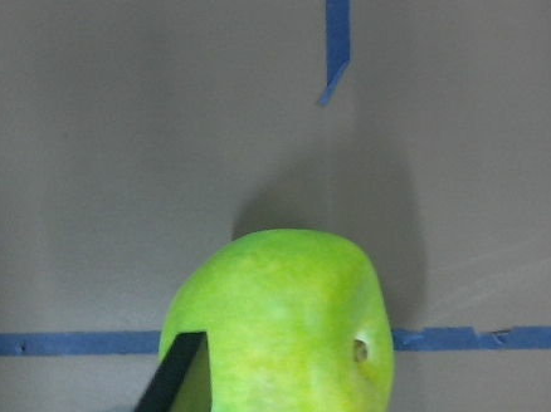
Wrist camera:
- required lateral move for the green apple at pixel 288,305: left
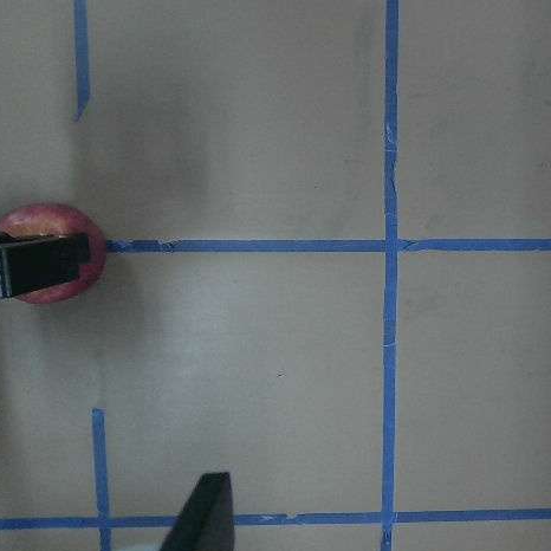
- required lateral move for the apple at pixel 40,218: left
